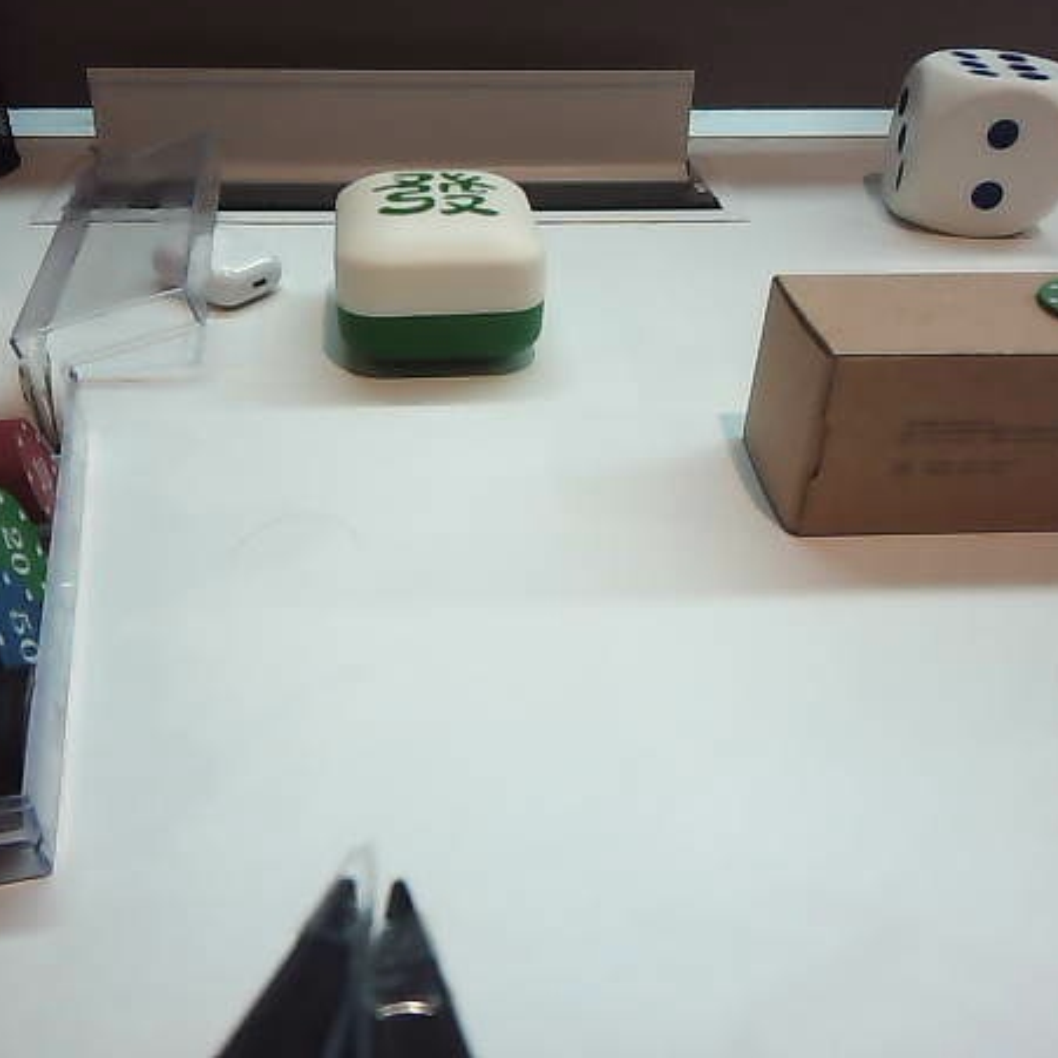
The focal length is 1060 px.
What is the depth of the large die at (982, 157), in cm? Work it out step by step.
True size ~ 10.0 cm
Opposite edges: (969, 236), (1000, 51)
Apparent size = sqrt((1000 - 969)**2 + (236 - 51)**2) = 188 px
Depth = focal length * true size / apparent size = 1060 * 10.0 / 188 = 56.4 cm
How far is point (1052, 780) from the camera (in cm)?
27.6
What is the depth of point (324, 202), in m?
0.626
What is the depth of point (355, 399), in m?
0.433
